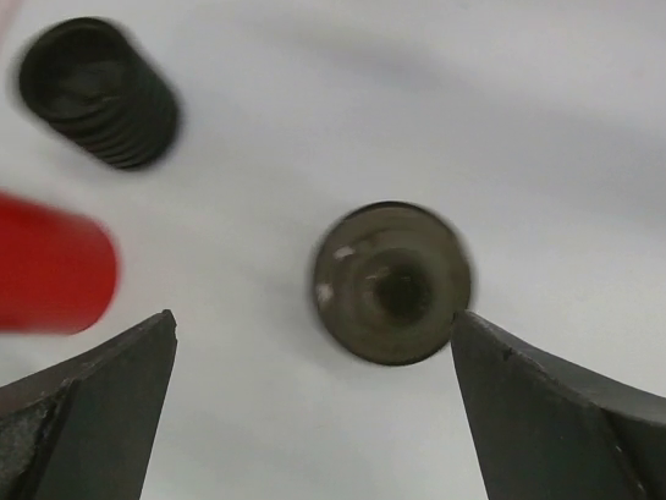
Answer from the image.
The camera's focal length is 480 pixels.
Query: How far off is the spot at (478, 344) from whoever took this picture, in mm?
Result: It's 126 mm away.
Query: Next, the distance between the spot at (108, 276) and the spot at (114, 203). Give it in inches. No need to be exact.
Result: I'd say 3 in.
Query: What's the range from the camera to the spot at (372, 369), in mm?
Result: Depth: 340 mm.
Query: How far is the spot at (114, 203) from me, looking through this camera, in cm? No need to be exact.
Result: Approximately 40 cm.
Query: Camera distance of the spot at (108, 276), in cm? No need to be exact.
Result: Its depth is about 38 cm.
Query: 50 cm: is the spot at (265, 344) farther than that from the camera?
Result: No.
